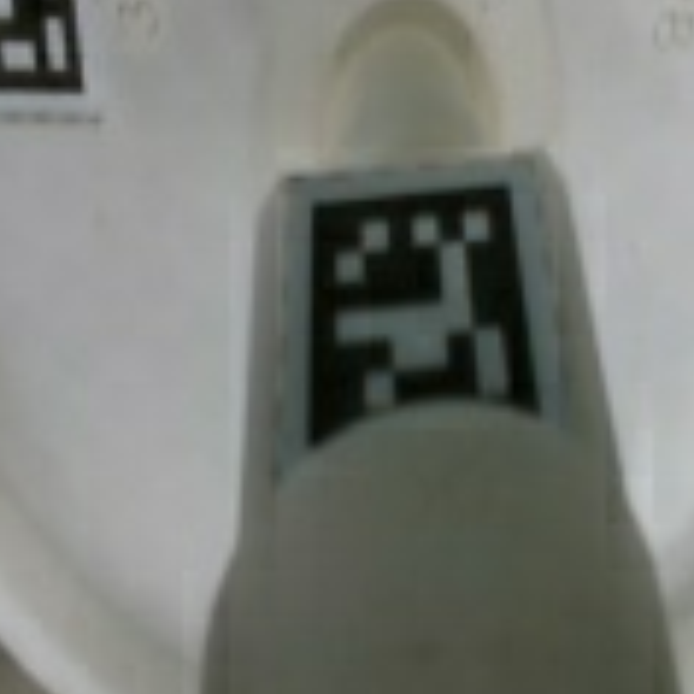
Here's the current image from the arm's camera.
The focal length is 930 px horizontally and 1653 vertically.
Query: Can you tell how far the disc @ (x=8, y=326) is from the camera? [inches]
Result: 6.7 in
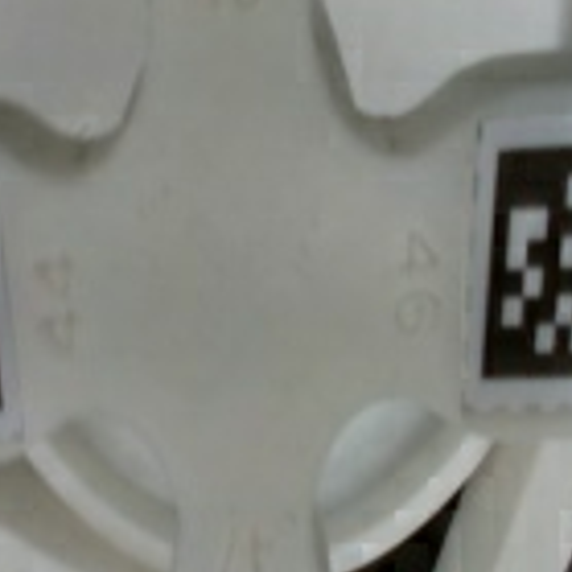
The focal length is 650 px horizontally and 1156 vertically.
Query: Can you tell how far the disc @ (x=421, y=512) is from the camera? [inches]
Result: 8.2 in
